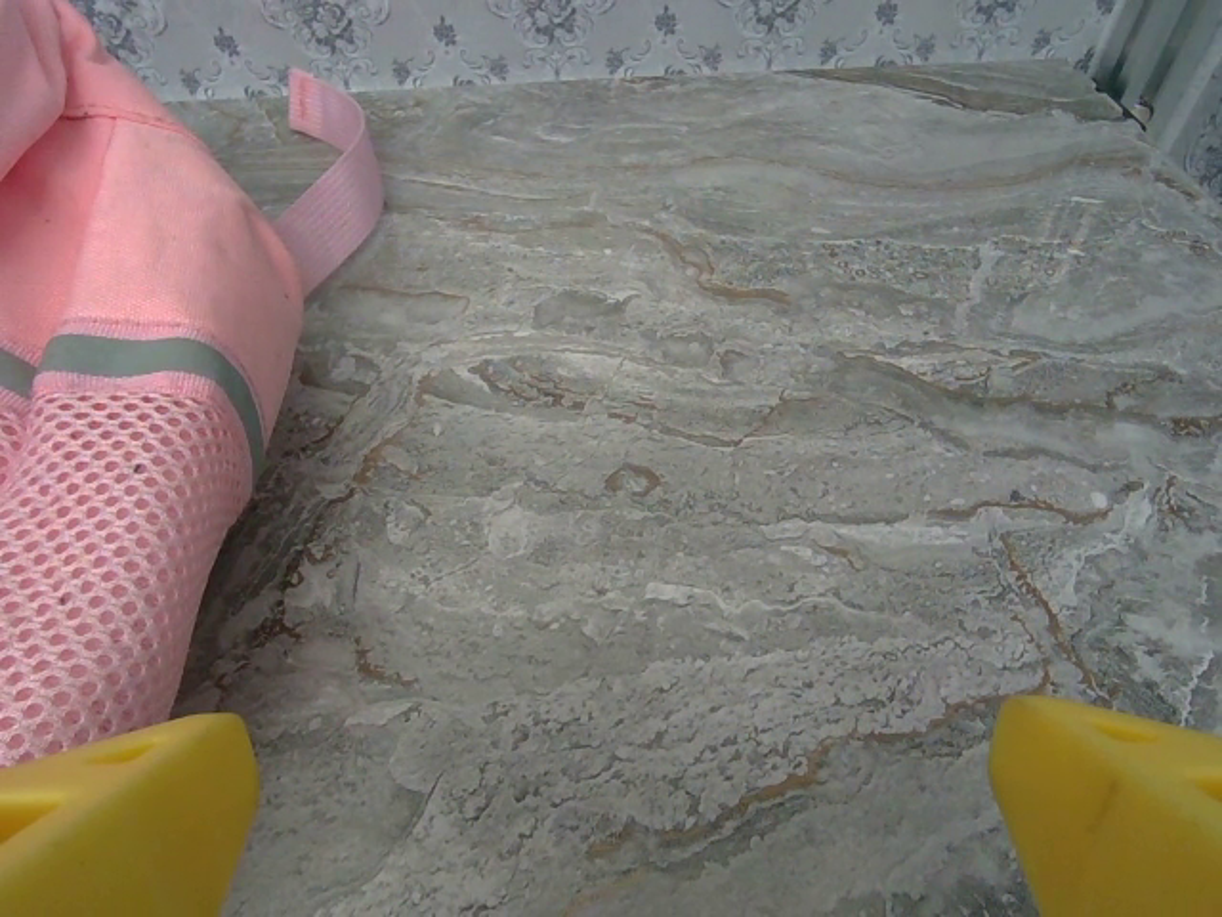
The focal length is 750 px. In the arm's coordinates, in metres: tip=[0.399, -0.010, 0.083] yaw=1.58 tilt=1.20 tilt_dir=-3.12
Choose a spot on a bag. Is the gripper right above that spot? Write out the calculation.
Bag: at (149, 287)
Going straight down, the gripper lands at: (632, 882)
Error right in the image ≈ -0.098 m
Error up in the image ≈ 0.097 m
Image right, in the arm's axes = (cos(yaw), sin(yaw)) = (cos(1.58), sin(1.58)) = (-0.009, 1.000)
Image up, in the arm's axes = (-sin(yaw), cos(yaw)) = (-1.000, -0.009)
Move = error right × image right + error up × image up = -0.098 × (-0.009, 1.000) + 0.097 × (-1.000, -0.009) = (-0.096, -0.099) m
New position = tip + move = (0.399, -0.010) + (-0.096, -0.099) = (0.303, -0.109) m
Length of the move = √((-0.096)² + (-0.099)²) = 0.138 m
Lined up (within 0.02 m)? 0.138 ≥ 0.02, so no
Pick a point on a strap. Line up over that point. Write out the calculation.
Strap: at (329, 220)
Going straight down, the gripper lands at: (632, 882)
Error right in the image ≈ -0.105 m
Error up in the image ≈ 0.215 m
Image right, in the arm's axes = (cos(yaw), sin(yaw)) = (cos(1.58), sin(1.58)) = (-0.009, 1.000)
Image up, in the arm's axes = (-sin(yaw), cos(yaw)) = (-1.000, -0.009)
Move = error right × image right + error up × image up = -0.105 × (-0.009, 1.000) + 0.215 × (-1.000, -0.009) = (-0.214, -0.107) m
New position = tip + move = (0.399, -0.010) + (-0.214, -0.107) = (0.185, -0.117) m
Length of the move = √((-0.214)² + (-0.107)²) = 0.239 m
Lined up to begin with (within 0.02 m)? 0.239 ≥ 0.02, so no
